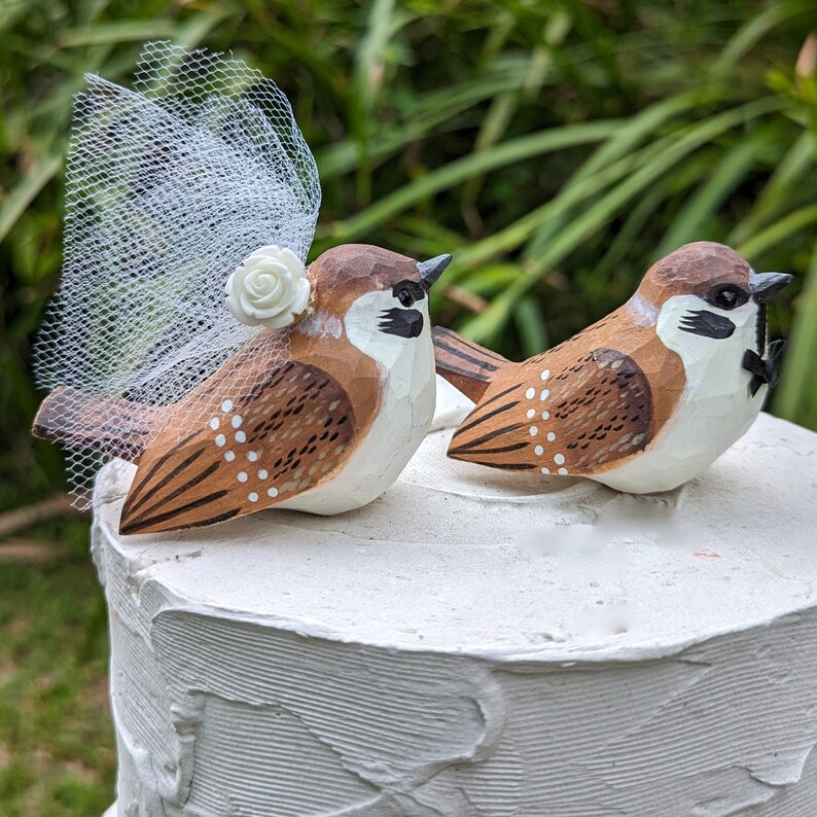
the black bow tie near [764, 365] depth ... 382mm
depth to the white rose flower near [269, 288] ... 366mm
the surface at [353, 656] depth estimate ... 336mm
the wooden sparrow figurine near [223, 311] depth (from camera) ... 388mm
